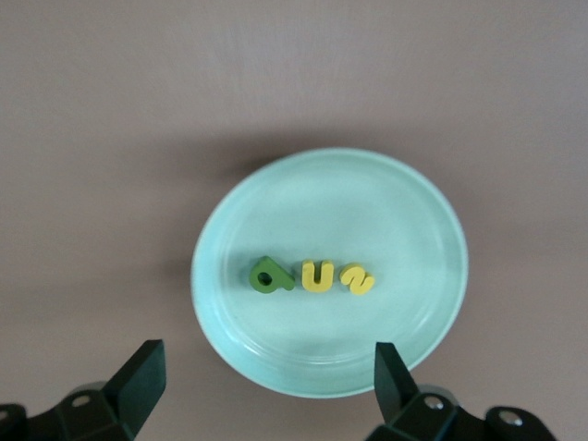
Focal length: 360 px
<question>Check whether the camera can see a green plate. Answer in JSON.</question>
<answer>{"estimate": true}</answer>
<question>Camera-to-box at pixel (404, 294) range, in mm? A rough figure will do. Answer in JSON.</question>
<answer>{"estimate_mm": null}</answer>
